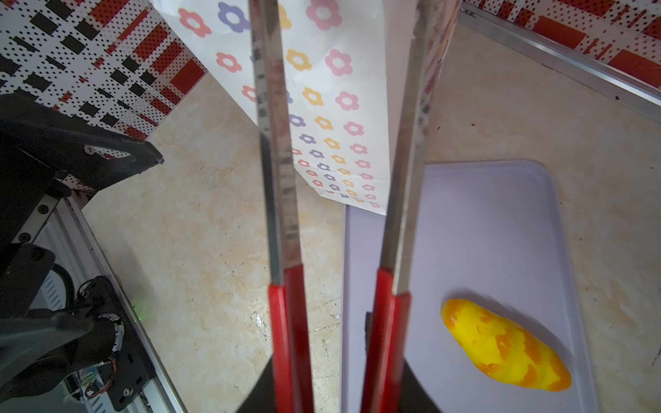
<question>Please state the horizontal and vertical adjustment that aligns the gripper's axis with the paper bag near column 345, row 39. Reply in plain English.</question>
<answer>To center the paper bag near column 345, row 39 on the tool axis, the gripper moves 0.006 meters to the right and 0.102 meters up.</answer>
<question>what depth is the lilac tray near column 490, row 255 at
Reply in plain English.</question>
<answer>It's roughly 0.297 meters from the lens.</answer>
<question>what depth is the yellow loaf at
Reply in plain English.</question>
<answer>It's roughly 0.243 meters from the lens.</answer>
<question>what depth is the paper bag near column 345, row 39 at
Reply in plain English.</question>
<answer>It's roughly 0.103 meters from the lens.</answer>
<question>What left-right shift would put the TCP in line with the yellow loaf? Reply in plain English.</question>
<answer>0.179 meters to the right to line up with the yellow loaf.</answer>
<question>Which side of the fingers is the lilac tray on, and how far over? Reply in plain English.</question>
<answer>Looks like 0.202 meters to the right.</answer>
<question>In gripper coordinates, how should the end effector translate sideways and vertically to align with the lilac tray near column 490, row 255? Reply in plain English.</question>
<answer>The sideways and vertical offset from the gripper's axis to the lilac tray near column 490, row 255 is 0.202 meters to the right and 0.104 meters down.</answer>
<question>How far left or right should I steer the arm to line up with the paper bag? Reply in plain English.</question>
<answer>It's 0.006 meters to the right.</answer>
